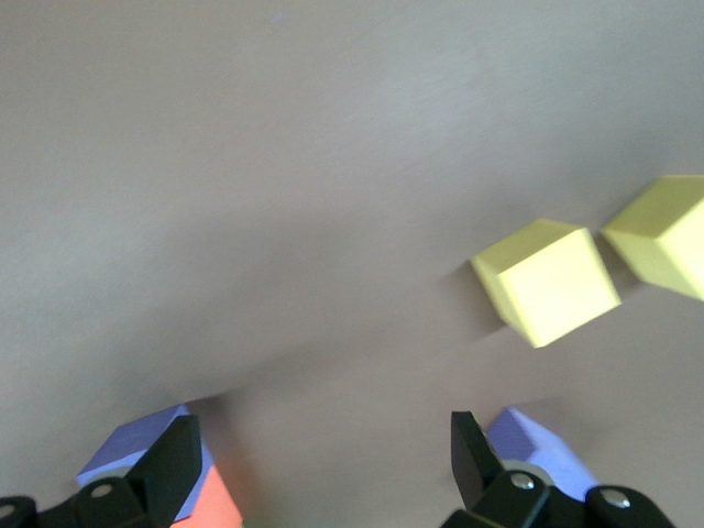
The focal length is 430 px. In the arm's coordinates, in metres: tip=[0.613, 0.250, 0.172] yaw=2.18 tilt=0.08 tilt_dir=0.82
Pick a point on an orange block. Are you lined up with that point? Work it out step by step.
Orange block: at (216, 510)
Spot straight below the gripper: (334, 298)
Error right in the image ≈ -0.099 m
Error up in the image ≈ -0.171 m
Image right, in the arm's axes = (cos(yaw), sin(yaw)) = (cos(2.18), sin(2.18)) = (-0.572, 0.820)
Image up, in the arm's axes = (-sin(yaw), cos(yaw)) = (-0.820, -0.572)
Move = error right · image right + error up · image up = -0.099 · (-0.572, 0.820) + (-0.171) · (-0.820, -0.572) = (0.197, 0.017) m
New position = tip + move = (0.613, 0.250) + (0.197, 0.017) = (0.810, 0.267) m
Length of the move = √(0.197² + 0.017²) = 0.198 m
Lined up (within 0.02 m)? 0.198 ≥ 0.02, so no
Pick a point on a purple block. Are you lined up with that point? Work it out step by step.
Purple block: at (517, 437)
Spot straight below the gripper: (334, 298)
Error right in the image ≈ 0.142 m
Error up in the image ≈ -0.106 m
Image right, in the arm's axes = (cos(yaw), sin(yaw)) = (cos(2.18), sin(2.18)) = (-0.572, 0.820)
Image up, in the arm's axes = (-sin(yaw), cos(yaw)) = (-0.820, -0.572)
Move = error right · image right + error up · image up = 0.142 · (-0.572, 0.820) + (-0.106) · (-0.820, -0.572) = (0.006, 0.177) m
New position = tip + move = (0.613, 0.250) + (0.006, 0.177) = (0.619, 0.427) m
Length of the move = √(0.006² + 0.177²) = 0.177 m
Lined up (within 0.02 m)? 0.177 ≥ 0.02, so no
